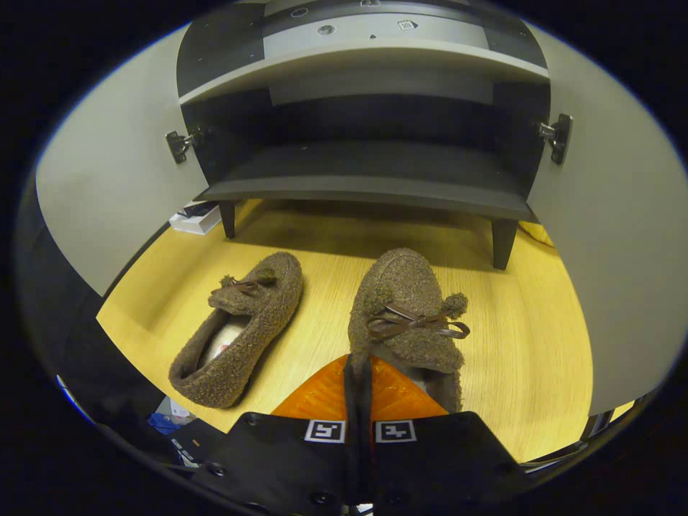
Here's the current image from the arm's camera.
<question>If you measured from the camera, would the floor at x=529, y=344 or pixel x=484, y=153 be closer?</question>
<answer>floor at x=529, y=344</answer>
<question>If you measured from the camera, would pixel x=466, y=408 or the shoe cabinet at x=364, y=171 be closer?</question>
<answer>pixel x=466, y=408</answer>
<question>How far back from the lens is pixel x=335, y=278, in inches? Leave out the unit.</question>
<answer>12.1</answer>
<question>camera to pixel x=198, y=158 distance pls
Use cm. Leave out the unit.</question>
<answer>27.1</answer>
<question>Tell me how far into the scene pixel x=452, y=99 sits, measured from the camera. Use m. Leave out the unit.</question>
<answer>0.288</answer>
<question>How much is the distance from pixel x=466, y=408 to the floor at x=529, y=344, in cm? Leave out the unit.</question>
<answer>12.2</answer>
